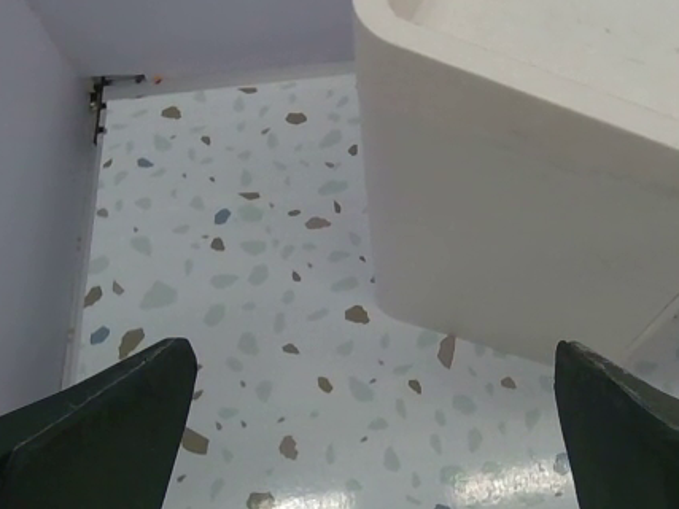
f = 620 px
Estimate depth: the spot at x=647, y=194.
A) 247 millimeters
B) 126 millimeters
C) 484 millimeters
A
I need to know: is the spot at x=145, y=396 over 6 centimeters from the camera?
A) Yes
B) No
A
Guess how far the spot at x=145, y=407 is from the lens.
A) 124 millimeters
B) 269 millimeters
A
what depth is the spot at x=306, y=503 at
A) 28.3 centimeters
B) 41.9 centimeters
B
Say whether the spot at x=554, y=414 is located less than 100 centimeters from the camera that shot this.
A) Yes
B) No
A
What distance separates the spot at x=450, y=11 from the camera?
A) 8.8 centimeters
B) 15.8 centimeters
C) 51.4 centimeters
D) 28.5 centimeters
D
